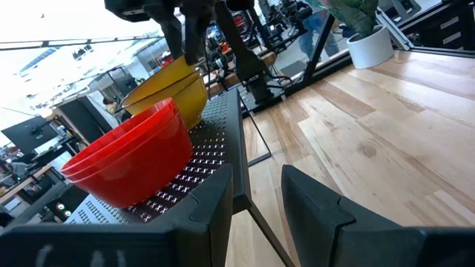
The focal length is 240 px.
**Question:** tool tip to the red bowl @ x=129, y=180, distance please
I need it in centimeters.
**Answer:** 12.3 centimetres

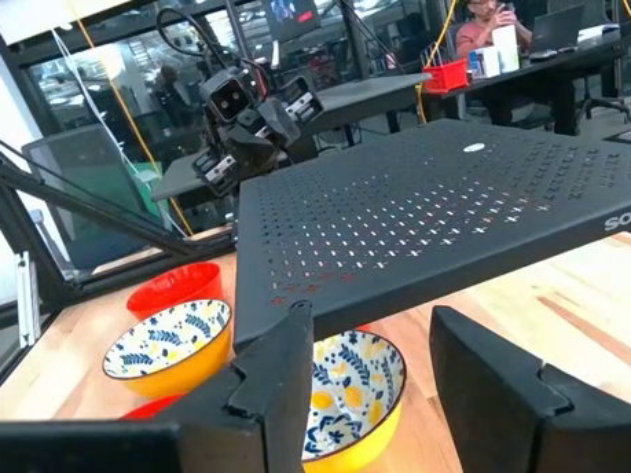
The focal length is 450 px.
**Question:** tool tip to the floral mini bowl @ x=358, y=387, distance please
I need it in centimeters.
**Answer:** 23.6 centimetres

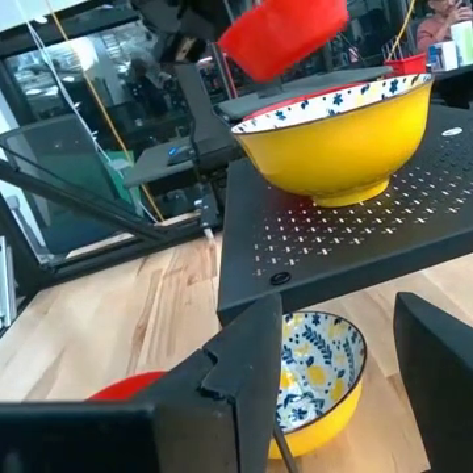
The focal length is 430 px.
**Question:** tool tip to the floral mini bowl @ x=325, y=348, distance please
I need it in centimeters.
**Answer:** 23.1 centimetres

